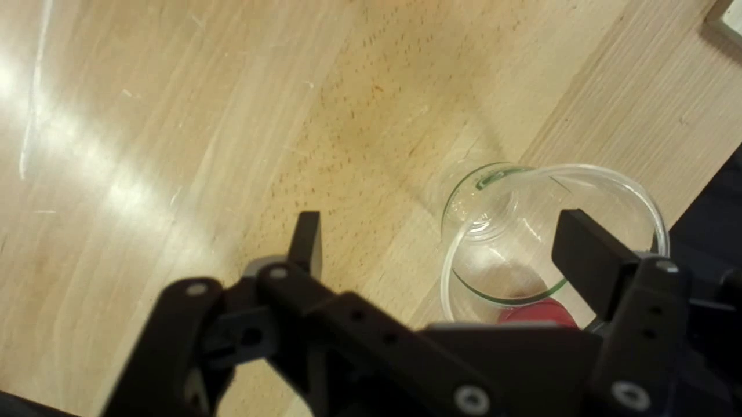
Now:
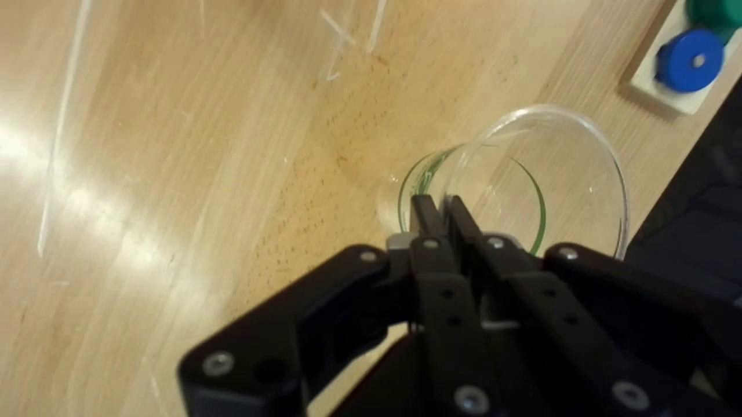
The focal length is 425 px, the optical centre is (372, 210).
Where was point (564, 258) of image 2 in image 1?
on the gripper
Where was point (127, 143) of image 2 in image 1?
[127, 50]
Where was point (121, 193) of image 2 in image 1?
[118, 111]
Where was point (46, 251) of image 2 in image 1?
[28, 174]
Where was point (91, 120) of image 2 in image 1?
[84, 18]
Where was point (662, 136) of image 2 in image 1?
[741, 89]
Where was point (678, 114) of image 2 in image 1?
out of view
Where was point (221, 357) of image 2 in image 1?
on the gripper
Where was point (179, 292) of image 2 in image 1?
[182, 231]
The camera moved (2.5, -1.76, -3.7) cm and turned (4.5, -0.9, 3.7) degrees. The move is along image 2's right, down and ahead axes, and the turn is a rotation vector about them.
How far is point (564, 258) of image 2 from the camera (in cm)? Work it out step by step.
In image 1: it moves with the camera, so can't triangulate
Depth by eye ≈ 11.8 cm
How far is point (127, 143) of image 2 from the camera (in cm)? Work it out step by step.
In image 1: (127, 50)
Lens distortion: small
Corrected for the turn = (127, 50) rotated by (-4.5, 0.9, -3.7) degrees = (133, 104)
Parallax in y = 104 − 143 = -39 px
Pixels from centre = 104 − 210 = -106 px
Depth = (focal length × move down − pixels from centre × move ahead) / parallax = (425 × (-1.76) − (-106) × (-3.7)) / (-39) = (-748 − 392.2) / (-39) = -1140.2 / (-39) = 29.2 cm
